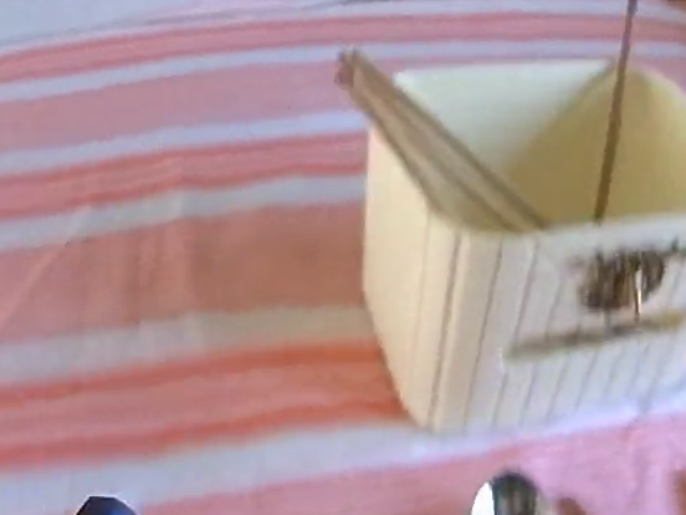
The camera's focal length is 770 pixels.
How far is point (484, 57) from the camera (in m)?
0.637
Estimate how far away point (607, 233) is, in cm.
28.9
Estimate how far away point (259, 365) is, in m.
0.378
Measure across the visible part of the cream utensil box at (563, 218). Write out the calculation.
Actual span ≈ 17.8 cm
Edge pixels: (555, 63), (574, 411)
Span in pixels = √((574 − 555)² + (411 − 63)²) = 349 px
